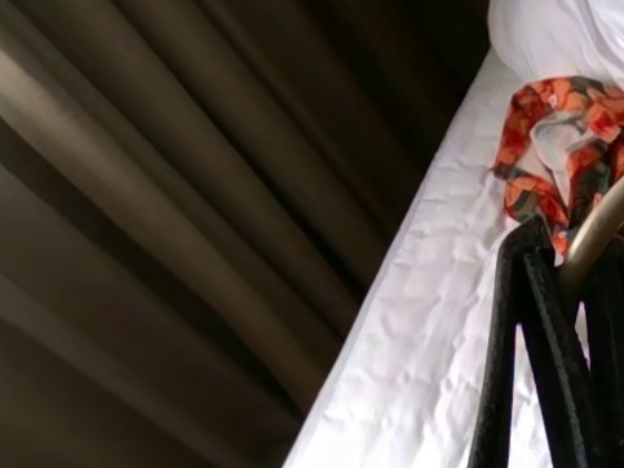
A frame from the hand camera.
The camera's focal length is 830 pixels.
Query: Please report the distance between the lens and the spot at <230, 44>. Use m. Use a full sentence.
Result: Measured from the camera, the spot at <230, 44> is 1.85 m away.
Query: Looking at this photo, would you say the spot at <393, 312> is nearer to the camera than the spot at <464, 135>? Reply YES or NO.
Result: YES
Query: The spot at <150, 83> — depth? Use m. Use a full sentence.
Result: From the lens, the spot at <150, 83> is about 1.73 m away.
